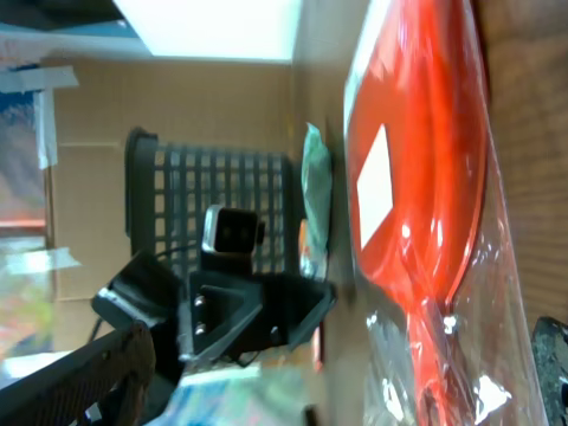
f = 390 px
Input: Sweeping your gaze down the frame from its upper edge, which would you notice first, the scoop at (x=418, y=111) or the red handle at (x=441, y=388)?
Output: the scoop
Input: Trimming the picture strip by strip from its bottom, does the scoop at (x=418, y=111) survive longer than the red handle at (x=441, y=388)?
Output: yes
